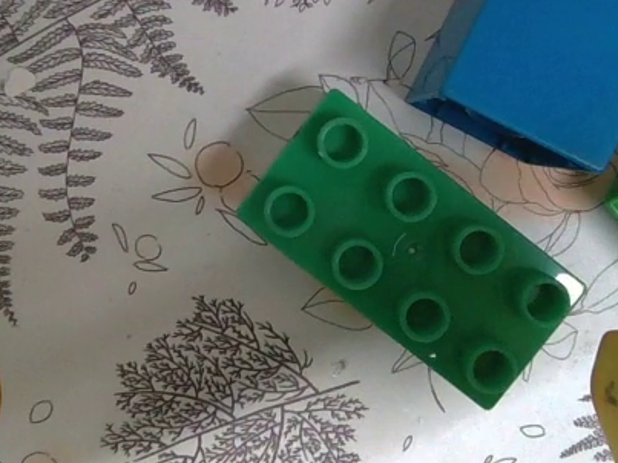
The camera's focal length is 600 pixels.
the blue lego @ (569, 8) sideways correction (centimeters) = right by 4.7
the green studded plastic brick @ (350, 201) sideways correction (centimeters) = right by 1.1
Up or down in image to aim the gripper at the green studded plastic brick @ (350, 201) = up
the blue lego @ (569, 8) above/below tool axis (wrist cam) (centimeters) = up by 4.9
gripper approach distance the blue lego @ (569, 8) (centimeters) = 3.2
